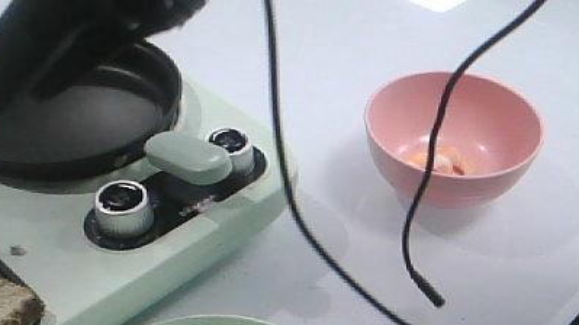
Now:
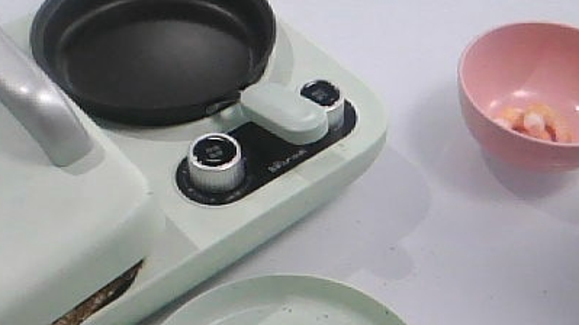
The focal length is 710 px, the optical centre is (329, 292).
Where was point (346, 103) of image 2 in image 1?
[254, 149]
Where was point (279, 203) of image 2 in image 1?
[189, 245]
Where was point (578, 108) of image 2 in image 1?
[482, 147]
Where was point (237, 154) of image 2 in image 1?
[144, 198]
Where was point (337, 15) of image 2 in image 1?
[251, 78]
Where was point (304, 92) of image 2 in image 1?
[212, 139]
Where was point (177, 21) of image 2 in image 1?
[89, 85]
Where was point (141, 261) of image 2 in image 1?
[40, 309]
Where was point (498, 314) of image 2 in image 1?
out of view
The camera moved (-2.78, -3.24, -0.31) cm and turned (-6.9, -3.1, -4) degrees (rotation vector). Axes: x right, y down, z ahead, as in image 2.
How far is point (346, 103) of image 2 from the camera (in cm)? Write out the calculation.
In image 1: (254, 149)
Lens distortion: small
Corrected for the turn = (254, 149) rotated by (6.9, 3.1, 4) degrees = (304, 54)
Disparity in y = 54 - 103 = -49 px
Pixels from centre = 54 - 292 = -238 px
Depth = (focal length * move down - pixels from centre * move ahead) / disparity = (710 * (-3.24) - (-238) * (-0.31)) / (-49) = (-2300.4 - 73.78) / (-49) = -2374.18 / (-49) = 48.5 cm
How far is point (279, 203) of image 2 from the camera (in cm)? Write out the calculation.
In image 1: (189, 245)
Lens distortion: small
Corrected for the turn = (189, 245) rotated by (6.9, 3.1, 4) degrees = (233, 150)
Disparity in y = 150 - 203 = -53 px
Pixels from centre = 150 - 292 = -142 px
Depth = (focal length * move down - pixels from centre * move ahead) / disparity = (710 * (-3.24) - (-142) * (-0.31)) / (-53) = (-2300.4 - 44.02) / (-53) = -2344.42 / (-53) = 44.2 cm
